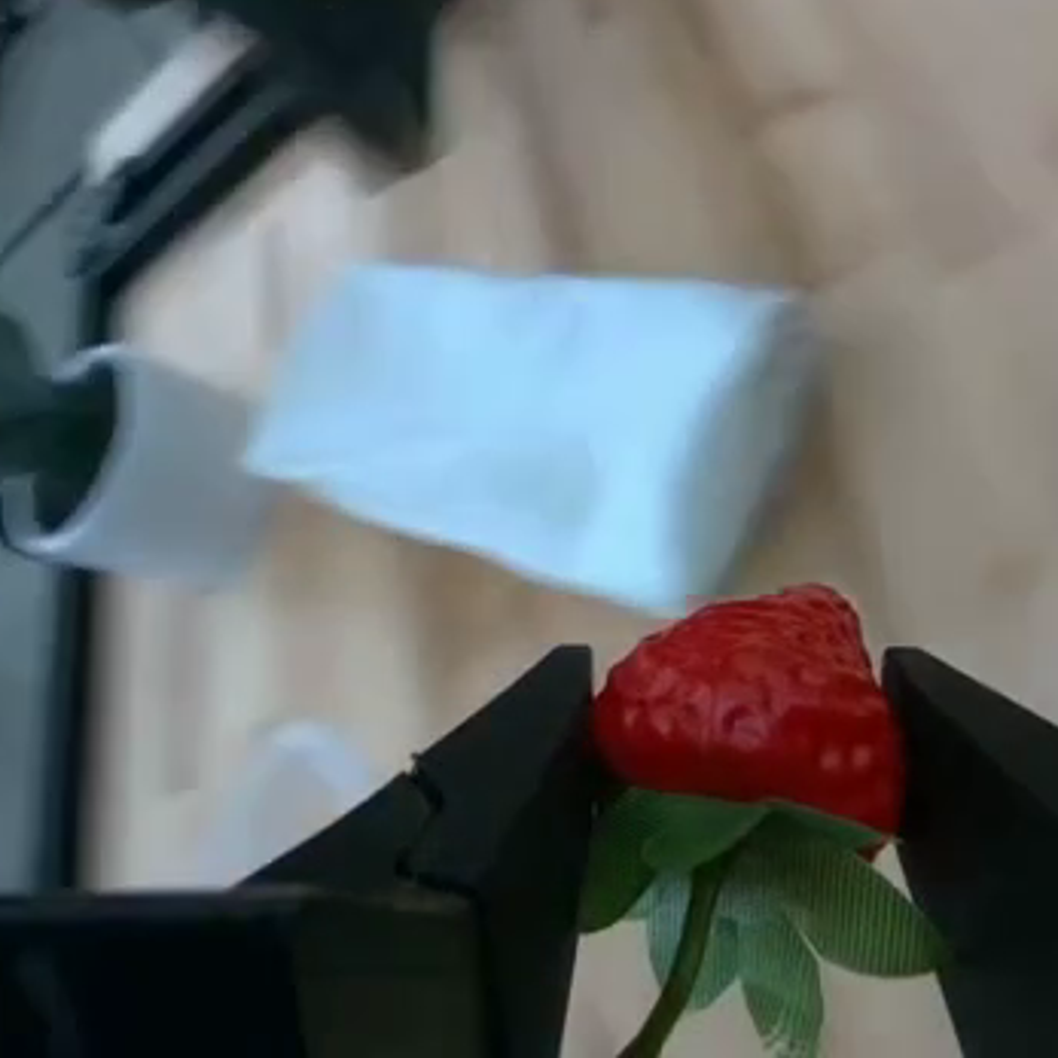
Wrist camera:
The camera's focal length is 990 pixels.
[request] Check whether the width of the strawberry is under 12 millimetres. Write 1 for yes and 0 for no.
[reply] 0
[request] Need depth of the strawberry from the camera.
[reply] Approximately 90 millimetres
